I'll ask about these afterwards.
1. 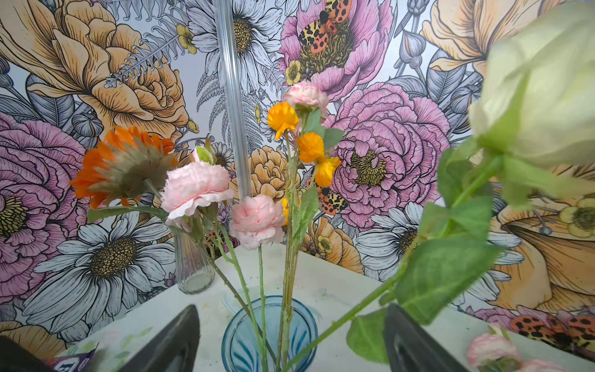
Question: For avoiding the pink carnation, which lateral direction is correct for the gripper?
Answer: right

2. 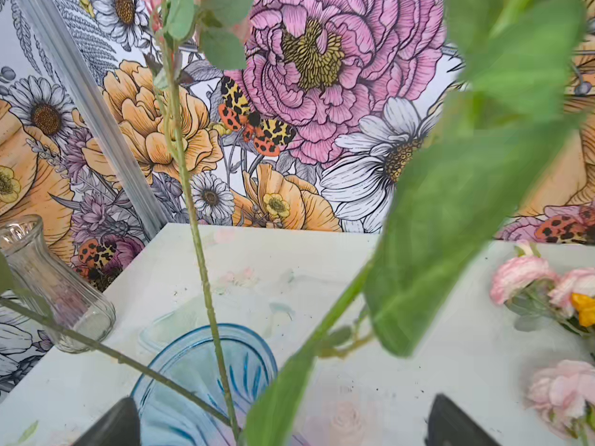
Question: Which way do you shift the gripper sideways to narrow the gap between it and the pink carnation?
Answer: right

